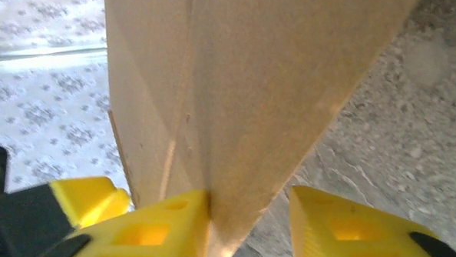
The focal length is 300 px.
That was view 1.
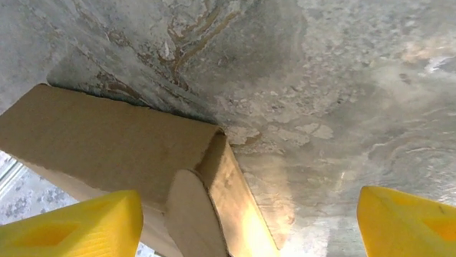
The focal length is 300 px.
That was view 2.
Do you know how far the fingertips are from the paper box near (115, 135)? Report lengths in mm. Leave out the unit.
113

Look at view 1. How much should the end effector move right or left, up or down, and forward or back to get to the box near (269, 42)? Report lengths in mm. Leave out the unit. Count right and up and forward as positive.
+5, +47, +15

